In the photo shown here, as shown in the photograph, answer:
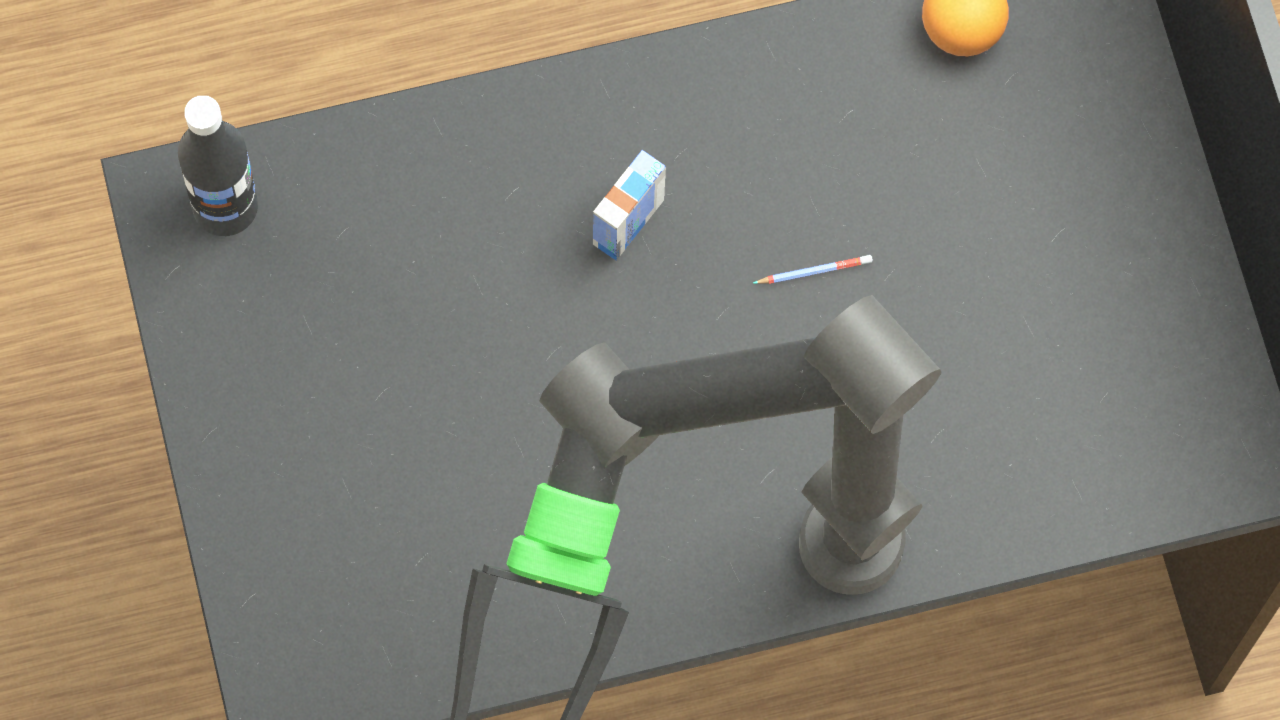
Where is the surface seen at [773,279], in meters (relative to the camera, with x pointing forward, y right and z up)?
(3.625, 0.121, 0.073)

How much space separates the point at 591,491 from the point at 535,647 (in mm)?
442

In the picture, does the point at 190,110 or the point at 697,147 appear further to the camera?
the point at 697,147

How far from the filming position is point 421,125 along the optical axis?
367.3cm

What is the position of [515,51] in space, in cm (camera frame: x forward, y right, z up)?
(443.8, -13.8, 34.2)

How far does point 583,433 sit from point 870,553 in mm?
404

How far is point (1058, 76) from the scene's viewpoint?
3.697 m

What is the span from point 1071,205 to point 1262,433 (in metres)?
0.273

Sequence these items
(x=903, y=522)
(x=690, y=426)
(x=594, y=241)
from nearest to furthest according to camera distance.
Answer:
(x=690, y=426)
(x=903, y=522)
(x=594, y=241)

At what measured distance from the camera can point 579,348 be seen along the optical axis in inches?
142.07

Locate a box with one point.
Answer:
(629, 205)

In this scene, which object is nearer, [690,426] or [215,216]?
[690,426]

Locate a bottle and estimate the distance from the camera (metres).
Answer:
(216,170), 3.493 metres

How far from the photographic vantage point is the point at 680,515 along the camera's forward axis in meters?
3.562

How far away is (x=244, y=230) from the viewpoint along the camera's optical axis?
11.939 feet

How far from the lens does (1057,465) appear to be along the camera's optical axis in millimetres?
3581

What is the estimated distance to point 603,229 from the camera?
3581 millimetres

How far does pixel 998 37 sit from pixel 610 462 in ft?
2.474

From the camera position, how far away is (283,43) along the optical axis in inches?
174.70
